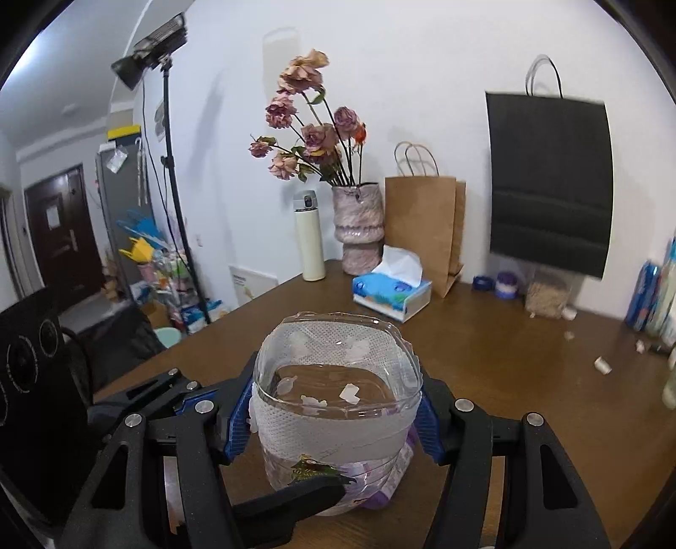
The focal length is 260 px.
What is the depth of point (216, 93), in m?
0.88
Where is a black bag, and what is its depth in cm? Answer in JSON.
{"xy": [545, 221], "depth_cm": 33.6}
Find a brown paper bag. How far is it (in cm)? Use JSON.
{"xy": [423, 206], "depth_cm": 53.5}
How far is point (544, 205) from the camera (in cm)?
32.8
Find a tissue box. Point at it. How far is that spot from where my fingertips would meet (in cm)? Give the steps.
Where the fingertips would meet: at (336, 358), depth ≈ 12.9 cm
Tissue box: at (379, 292), depth ≈ 49.2 cm
Ahead = object depth - fingertip depth = 49.2 - 12.9 = 36.3 cm
Right of the fingertips ≈ 8.4 cm
Down from the fingertips ≈ -2.6 cm
Distance = √(ahead² + right² + down²) = √(36.3² + 8.4² + (-2.6)²) = 37.3 cm
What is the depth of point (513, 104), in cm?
29.0
